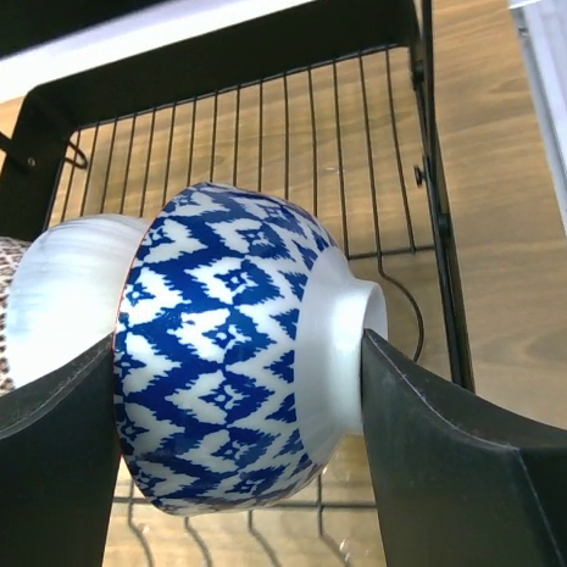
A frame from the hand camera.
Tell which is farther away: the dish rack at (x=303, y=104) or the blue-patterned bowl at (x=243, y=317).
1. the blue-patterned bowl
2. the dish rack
2
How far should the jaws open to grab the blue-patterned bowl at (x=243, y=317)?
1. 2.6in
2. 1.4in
1
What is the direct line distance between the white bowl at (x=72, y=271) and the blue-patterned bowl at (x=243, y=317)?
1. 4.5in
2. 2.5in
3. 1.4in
1
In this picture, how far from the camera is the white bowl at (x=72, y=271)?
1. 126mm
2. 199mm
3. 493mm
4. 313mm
2
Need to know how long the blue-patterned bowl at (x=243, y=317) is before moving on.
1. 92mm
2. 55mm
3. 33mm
1
